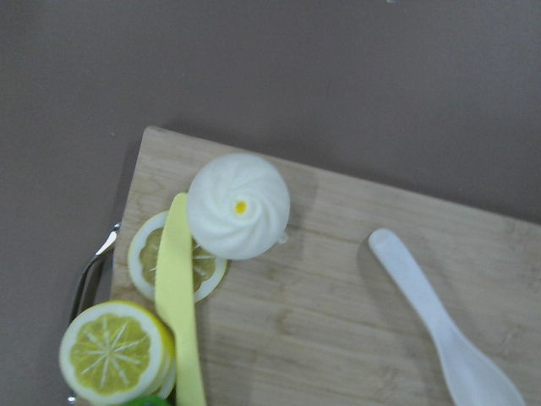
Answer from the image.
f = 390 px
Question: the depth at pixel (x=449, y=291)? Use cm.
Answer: 25.3

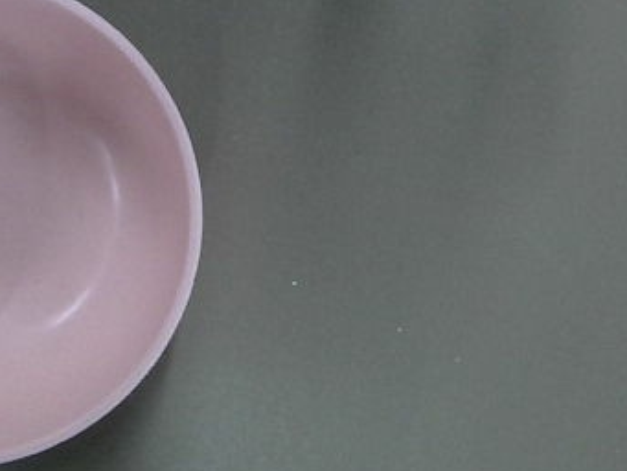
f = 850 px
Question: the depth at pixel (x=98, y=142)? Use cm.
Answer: 27.2

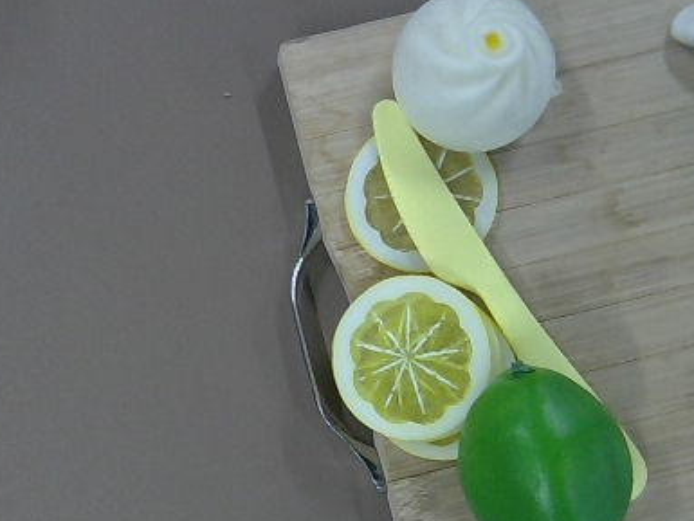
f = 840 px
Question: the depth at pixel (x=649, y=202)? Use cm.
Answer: 33.3

